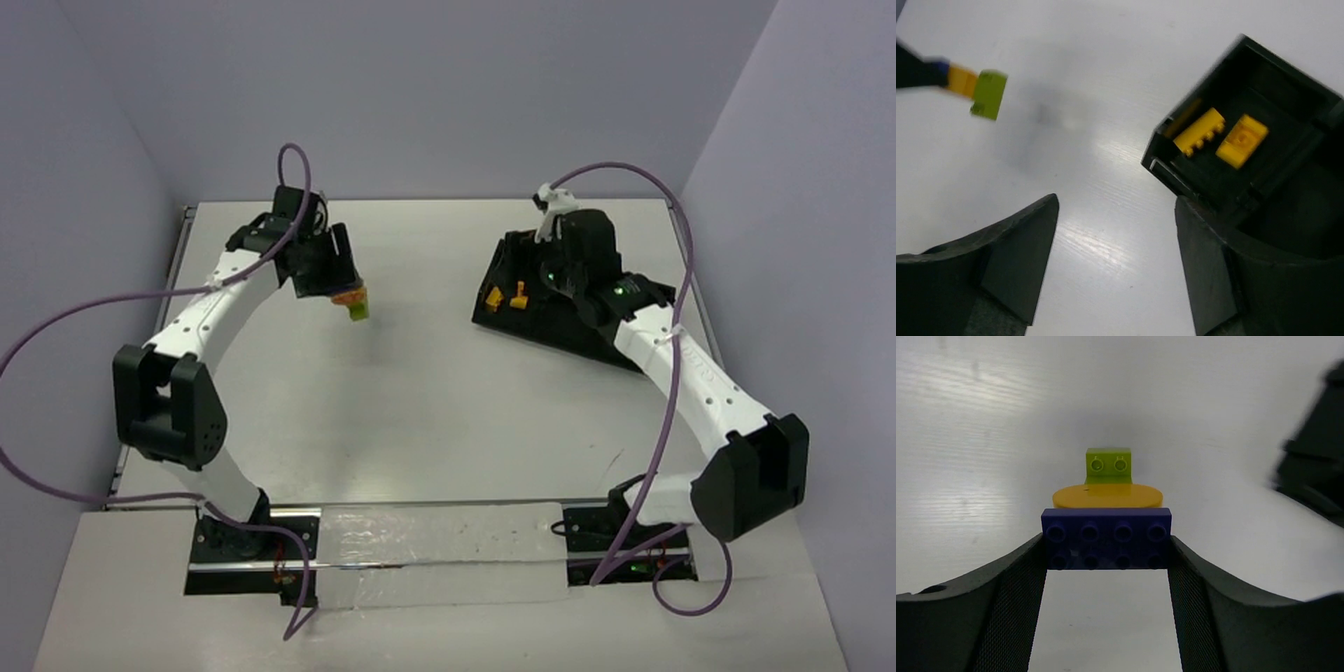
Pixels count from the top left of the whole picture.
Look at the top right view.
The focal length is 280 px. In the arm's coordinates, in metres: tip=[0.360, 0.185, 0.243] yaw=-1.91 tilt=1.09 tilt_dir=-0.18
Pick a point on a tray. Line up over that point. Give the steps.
Tray: at (1156, 162)
Where the gripper would land: (1172, 211)
Error right in the image ~ -0.011 m
Error up in the image ~ 0.056 m
Image right, in the arm's axes = (cos(yaw), sin(yaw)) = (cos(-1.91), sin(-1.91)) = (-0.333, -0.943)
Image up, in the arm's axes = (-sin(yaw), cos(yaw)) = (0.943, -0.333)
Move = error right * image right + error up * image up = -0.011 * (-0.333, -0.943) + 0.056 * (0.943, -0.333) = (0.056, -0.008) m
Target = tip + move = (0.360, 0.185) + (0.056, -0.008) = (0.416, 0.177) m
Distance to move = sqrt(0.056**2 + (-0.008)**2) = 0.057 m
Already lined up (within 0.02 m)? 0.057 >= 0.02, so no
